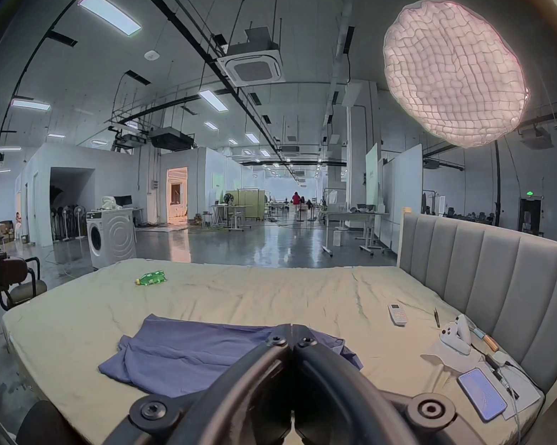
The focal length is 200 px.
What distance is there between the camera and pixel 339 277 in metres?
1.02

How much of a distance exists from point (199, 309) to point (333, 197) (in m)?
6.90

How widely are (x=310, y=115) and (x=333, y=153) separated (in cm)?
192.6

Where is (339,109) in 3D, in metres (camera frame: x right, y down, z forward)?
(2.127, -4.146, 6.413)

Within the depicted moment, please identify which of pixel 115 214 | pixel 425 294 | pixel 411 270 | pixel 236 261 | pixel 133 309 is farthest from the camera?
pixel 236 261

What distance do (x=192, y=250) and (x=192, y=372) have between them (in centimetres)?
369.8

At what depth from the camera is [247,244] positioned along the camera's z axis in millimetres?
4195

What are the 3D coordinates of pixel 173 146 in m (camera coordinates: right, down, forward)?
(-4.068, -2.994, 6.885)

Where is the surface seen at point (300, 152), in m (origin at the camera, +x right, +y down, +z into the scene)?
(0.843, -2.825, 7.852)

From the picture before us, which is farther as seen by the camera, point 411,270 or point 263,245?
point 263,245

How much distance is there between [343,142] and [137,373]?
811.9 cm

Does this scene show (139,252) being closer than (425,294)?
No

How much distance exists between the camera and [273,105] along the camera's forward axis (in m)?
7.13

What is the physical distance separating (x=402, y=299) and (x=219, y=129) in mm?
8620

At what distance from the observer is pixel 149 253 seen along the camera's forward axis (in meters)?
3.46

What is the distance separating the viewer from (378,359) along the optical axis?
0.40 metres

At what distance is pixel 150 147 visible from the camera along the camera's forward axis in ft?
21.96

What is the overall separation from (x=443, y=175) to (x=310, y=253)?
791.0 centimetres

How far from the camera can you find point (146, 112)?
468.3cm

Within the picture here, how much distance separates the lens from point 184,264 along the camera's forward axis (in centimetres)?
124.5

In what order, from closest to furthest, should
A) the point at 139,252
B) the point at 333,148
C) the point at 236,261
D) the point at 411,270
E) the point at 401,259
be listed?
1. the point at 411,270
2. the point at 401,259
3. the point at 236,261
4. the point at 139,252
5. the point at 333,148

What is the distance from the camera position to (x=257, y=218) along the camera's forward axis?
24.744ft

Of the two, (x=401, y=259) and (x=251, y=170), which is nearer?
(x=401, y=259)
